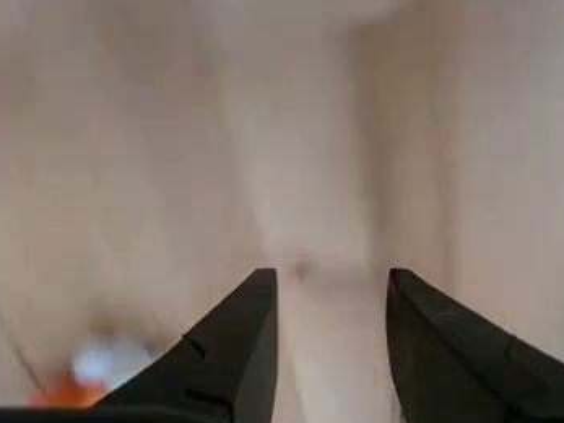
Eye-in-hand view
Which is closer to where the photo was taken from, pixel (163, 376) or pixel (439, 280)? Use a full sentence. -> Checking pixel (163, 376) against pixel (439, 280), the one with less depth is pixel (163, 376).
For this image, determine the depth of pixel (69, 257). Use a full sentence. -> Pixel (69, 257) appears at a camera distance of 162 mm.
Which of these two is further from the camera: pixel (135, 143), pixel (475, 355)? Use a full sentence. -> Of pixel (135, 143) and pixel (475, 355), the more remote from the camera is pixel (135, 143).
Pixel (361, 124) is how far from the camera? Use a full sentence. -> The range from the camera to pixel (361, 124) is 137 mm.
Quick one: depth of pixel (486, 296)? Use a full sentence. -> Looking through the camera, pixel (486, 296) is about 172 mm away.
